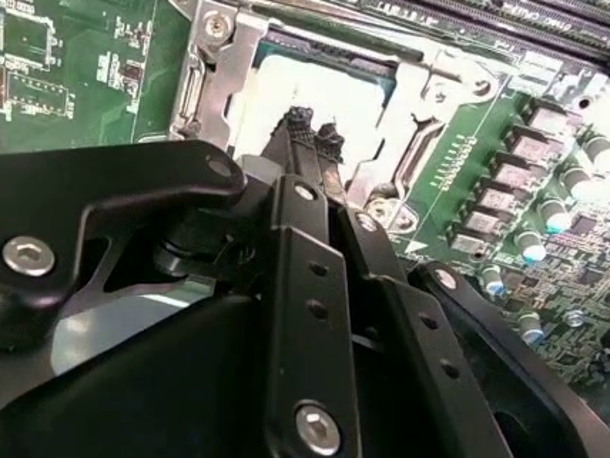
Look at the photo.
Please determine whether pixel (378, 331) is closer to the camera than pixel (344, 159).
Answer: yes
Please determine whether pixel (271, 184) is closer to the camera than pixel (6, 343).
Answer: no
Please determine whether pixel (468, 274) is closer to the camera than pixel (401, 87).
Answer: no
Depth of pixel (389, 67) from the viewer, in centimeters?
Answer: 16.7 cm, roughly.
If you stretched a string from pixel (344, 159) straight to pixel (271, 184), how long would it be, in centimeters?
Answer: Estimated: 6.4 cm.
